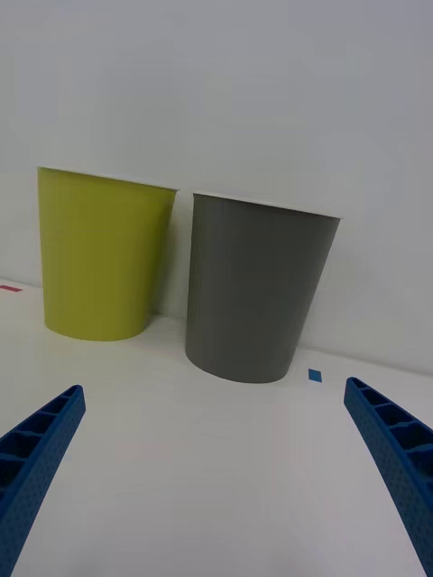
Operator: Give the depth of the spot at (363, 237) relative to the camera.
Robot: It's about 56.6 centimeters away.
Operator: What's the depth of the spot at (241, 462) in this frame?
Robot: It's roughly 32.1 centimeters from the lens.
Operator: Tell me the distance between the camera and the spot at (218, 226).
Robot: It's 41.4 centimeters away.
Operator: Check: the spot at (337, 528) nearer than 10 centimeters to camera? Reply YES or NO.
Robot: NO
